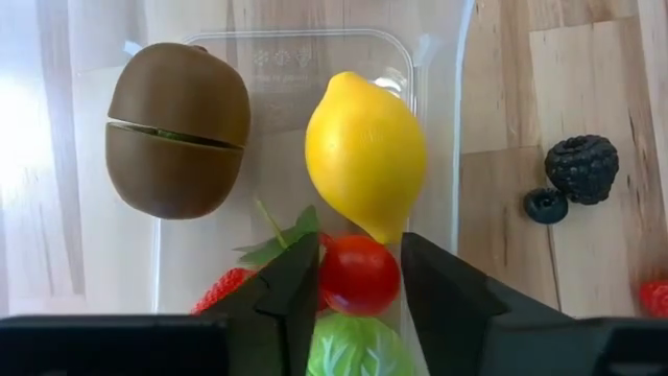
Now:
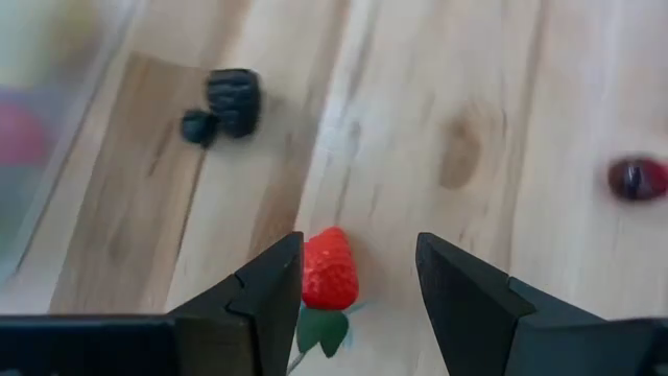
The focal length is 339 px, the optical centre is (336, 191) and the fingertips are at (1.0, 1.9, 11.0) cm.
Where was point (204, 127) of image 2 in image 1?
[557, 202]
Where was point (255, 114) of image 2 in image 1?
[613, 175]
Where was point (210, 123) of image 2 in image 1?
[561, 197]
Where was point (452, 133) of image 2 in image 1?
out of view
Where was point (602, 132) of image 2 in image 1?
out of view
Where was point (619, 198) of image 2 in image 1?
out of view
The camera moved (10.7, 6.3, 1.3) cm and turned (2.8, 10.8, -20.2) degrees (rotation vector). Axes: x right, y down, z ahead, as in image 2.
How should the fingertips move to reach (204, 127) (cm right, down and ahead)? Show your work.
Match in image 1: (557, 202)
Lens distortion: small
Corrected for the turn = (557, 202) rotated by (-2.8, -10.8, 20.2) degrees = (459, 275)
Disparity in x = 459 - 204 = 255 px
Pixels from centre = 459 - 336 = 123 px
Depth = (focal length × move right - pixels from centre × move ahead) / disparity = (339 × 10.7 - 123 × 1.3) / 255 = (3627.3 - 159.9) / 255 = 3467.4 / 255 = 13.6 cm
Right of the camera = (x - centre x) × depth / focal length = (204 - 336) × 13.6 / 339 = -5.3 cm
Down from the camera = (y - centre y) × depth / focal length = (127 - 191) × 13.6 / 339 = -2.6 cm
Offset = (right, down, depth) - fingertips = (-5.3, -2.6, 13.6) - (1.0, 1.9, 11.0) = (-6.3, -4.5, 2.6) cm
Between the fingers? no
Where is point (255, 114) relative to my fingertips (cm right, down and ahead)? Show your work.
Match in image 1: (613, 175)
Lens distortion: small
Corrected for the turn = (613, 175) rotated by (-2.8, -10.8, 20.2) degrees = (509, 268)
Disparity in x = 509 - 255 = 254 px
Pixels from centre = 509 - 336 = 173 px
Depth = (focal length × move right - pixels from centre × move ahead) / disparity = (339 × 10.7 - 173 × 1.3) / 254 = (3627.3 - 224.9) / 254 = 3402.4 / 254 = 13.4 cm
Right of the camera = (x - centre x) × depth / focal length = (255 - 336) × 13.4 / 339 = -3.2 cm
Down from the camera = (y - centre y) × depth / focal length = (114 - 191) × 13.4 / 339 = -3.0 cm
Offset = (right, down, depth) - fingertips = (-3.2, -3.0, 13.4) - (1.0, 1.9, 11.0) = (-4.2, -4.9, 2.4) cm
Between the fingers? no
